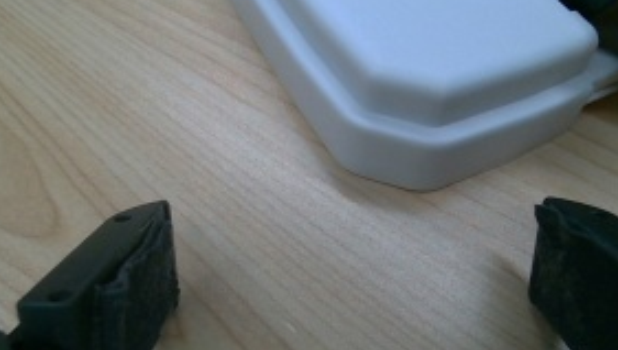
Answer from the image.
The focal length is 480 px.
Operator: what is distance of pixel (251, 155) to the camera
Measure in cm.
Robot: 12.2 cm
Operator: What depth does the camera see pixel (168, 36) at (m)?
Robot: 0.144 m
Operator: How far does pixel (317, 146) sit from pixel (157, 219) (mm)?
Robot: 53 mm
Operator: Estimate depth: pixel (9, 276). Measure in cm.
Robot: 10.6 cm
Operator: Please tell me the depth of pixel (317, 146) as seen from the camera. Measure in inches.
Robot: 4.9 in
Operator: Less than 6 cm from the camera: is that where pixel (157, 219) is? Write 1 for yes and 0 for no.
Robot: 0
